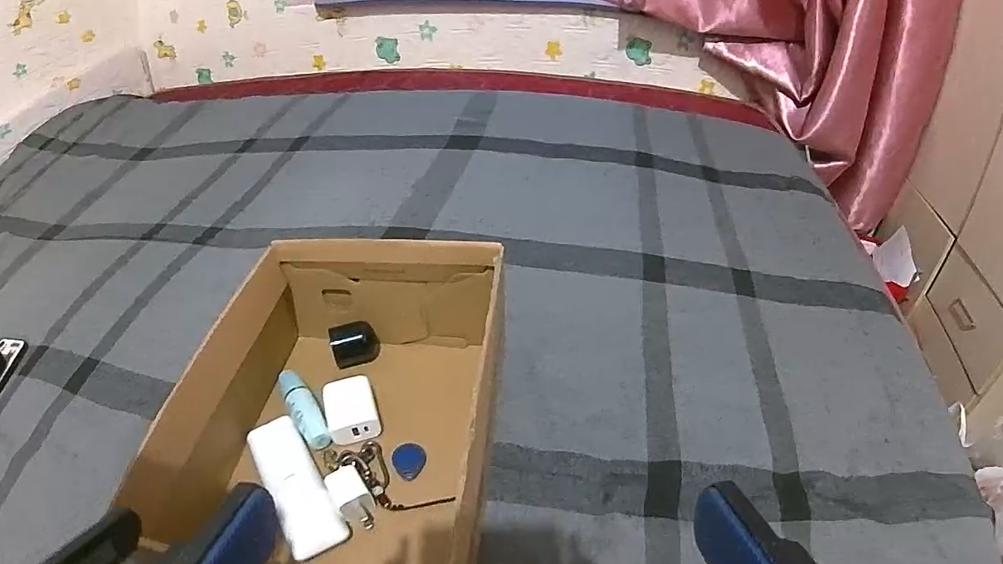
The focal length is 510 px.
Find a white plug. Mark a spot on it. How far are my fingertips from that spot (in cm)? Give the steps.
Where the fingertips would meet: pixel (493, 481), depth ~ 12.9 cm
White plug: pixel (349, 494), depth ~ 34.4 cm
Ahead = object depth - fingertip depth = 34.4 - 12.9 = 21.5 cm
Right of the fingertips ~ -10.0 cm
Down from the fingertips ~ 7.4 cm
Straight-line distance = sqrt(ahead**2 + right**2 + down**2) = sqrt(21.5**2 + (-10.0)**2 + 7.4**2) = 24.8 cm
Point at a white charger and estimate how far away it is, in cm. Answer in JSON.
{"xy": [353, 409], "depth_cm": 40.3}
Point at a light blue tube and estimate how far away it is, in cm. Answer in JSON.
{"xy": [304, 409], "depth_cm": 40.5}
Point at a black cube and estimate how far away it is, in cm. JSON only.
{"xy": [353, 345], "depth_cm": 45.1}
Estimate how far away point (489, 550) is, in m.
0.342
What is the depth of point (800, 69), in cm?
99.3
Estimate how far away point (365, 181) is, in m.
0.737
